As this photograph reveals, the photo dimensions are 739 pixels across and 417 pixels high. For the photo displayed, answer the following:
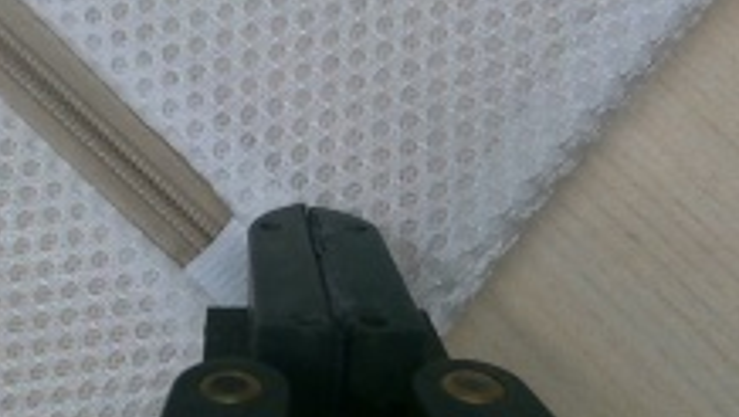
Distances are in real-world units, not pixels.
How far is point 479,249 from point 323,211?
24mm

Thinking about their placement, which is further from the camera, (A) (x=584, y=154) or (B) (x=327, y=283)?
(A) (x=584, y=154)

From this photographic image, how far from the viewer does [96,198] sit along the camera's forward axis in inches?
4.47

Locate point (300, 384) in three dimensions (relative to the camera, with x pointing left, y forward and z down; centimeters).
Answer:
(0.7, 7.4, 1.8)

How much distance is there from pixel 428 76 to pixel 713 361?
0.188 feet

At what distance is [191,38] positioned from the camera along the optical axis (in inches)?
4.60

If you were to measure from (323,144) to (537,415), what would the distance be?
6.0 cm

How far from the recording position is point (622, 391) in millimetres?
112

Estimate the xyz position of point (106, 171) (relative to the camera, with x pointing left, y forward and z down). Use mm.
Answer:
(42, 114, -6)

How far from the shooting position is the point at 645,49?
0.385ft

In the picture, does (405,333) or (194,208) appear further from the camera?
(194,208)

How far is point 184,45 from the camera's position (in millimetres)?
117

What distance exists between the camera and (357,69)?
11.7cm

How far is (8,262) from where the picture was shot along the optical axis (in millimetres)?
113

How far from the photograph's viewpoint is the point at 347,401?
75 mm

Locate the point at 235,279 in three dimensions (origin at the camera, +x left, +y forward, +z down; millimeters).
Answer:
(21, 112, 11)

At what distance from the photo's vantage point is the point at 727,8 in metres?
0.12

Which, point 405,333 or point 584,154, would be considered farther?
point 584,154

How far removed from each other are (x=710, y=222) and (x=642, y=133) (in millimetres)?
16
